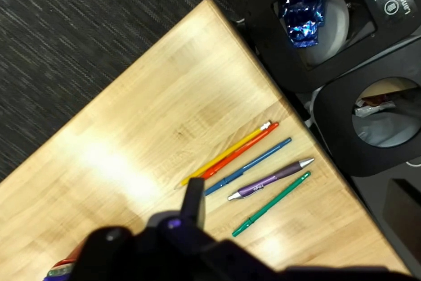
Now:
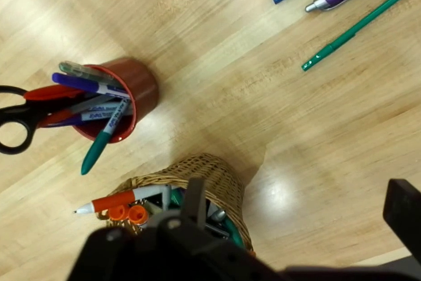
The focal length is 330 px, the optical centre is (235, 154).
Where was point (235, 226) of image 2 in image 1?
out of view
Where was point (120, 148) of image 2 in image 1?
out of view
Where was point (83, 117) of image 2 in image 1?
out of view
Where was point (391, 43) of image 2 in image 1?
[293, 215]
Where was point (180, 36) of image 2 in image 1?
[140, 215]
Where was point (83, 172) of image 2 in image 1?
out of view
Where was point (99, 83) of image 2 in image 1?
hidden
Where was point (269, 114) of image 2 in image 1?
hidden
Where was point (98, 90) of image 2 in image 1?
hidden
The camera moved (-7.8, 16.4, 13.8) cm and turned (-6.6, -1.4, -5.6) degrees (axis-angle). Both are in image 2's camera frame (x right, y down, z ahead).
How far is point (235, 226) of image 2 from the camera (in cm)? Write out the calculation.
Same point in image 1: out of view, so can't triangulate
Depth ≈ 34.8 cm
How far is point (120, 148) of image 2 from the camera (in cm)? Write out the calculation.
Same point in image 1: out of view, so can't triangulate
Depth ≈ 48.0 cm
